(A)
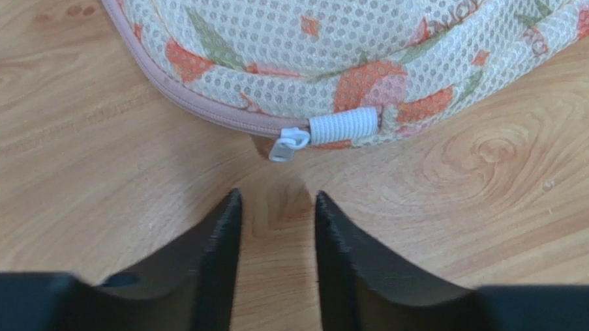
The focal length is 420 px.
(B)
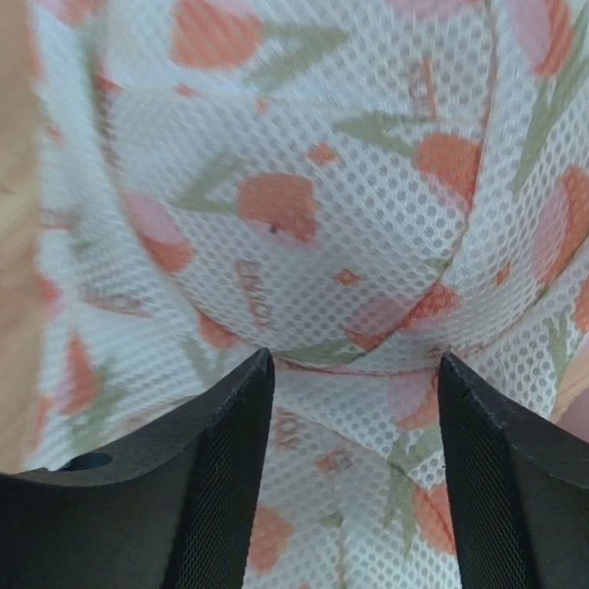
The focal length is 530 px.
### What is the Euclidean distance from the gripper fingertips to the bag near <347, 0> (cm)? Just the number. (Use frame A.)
7.1

